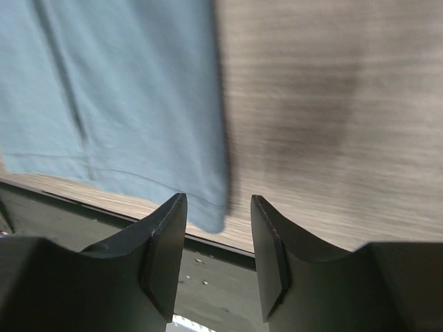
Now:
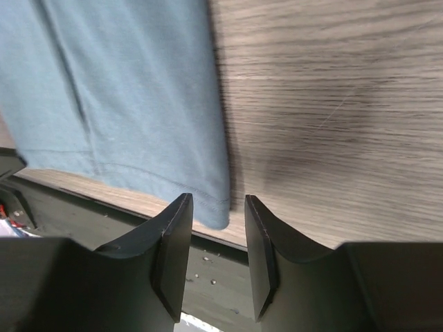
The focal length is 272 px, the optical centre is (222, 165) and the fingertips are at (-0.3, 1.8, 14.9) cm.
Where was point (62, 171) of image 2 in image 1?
[51, 175]
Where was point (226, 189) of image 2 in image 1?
[224, 195]
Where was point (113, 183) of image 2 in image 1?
[108, 189]
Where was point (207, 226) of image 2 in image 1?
[204, 230]
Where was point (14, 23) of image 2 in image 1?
[9, 27]
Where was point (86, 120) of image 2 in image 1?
[82, 127]
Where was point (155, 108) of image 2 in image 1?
[157, 119]
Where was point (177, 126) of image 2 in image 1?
[178, 136]
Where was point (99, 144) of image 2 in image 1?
[96, 151]
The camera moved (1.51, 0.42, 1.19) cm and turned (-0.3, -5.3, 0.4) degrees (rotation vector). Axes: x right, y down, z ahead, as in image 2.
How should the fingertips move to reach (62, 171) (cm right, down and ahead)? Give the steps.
In image 1: (51, 175)
Lens distortion: small
Corrected for the turn = (51, 175) rotated by (0.3, 5.3, -0.4) degrees = (84, 174)
Shift in x = 84 - 62 = 22 px
Pixels from centre = 84 - 222 = -138 px
Depth = (focal length * move right - pixels from centre * move ahead) / shift = (272 * 1.51 - (-138) * 1.19) / 22 = (410.72 - (-164.22)) / 22 = 574.94 / 22 = 26.1 cm
Right of the camera: about -15.5 cm
Down from the camera: about 0.5 cm
From the fingertips = (right, down, depth) - fingertips = (-15.5, 0.5, 26.1) - (-0.3, 1.8, 14.9) = (-15.2, -1.3, 11.2) cm
Between the fingers? no
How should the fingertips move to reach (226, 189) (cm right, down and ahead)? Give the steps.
In image 1: (224, 195)
Lens distortion: small
Corrected for the turn = (224, 195) rotated by (0.3, 5.3, -0.4) degrees = (249, 194)
Shift in x = 249 - 226 = 23 px
Pixels from centre = 249 - 222 = 27 px
Depth = (focal length * move right - pixels from centre * move ahead) / shift = (272 * 1.51 - 27 * 1.19) / 23 = (410.72 - 32.13) / 23 = 378.59 / 23 = 16.5 cm
Right of the camera = (x - centre x) * depth / focal length = (226 - 222) * 16.5 / 272 = 0.2 cm
Down from the camera = (y - centre y) * depth / focal length = (189 - 165) * 16.5 / 272 = 1.5 cm
From the fingertips = (right, down, depth) - fingertips = (0.2, 1.5, 16.5) - (-0.3, 1.8, 14.9) = (0.5, -0.3, 1.6) cm
Between the fingers? maybe
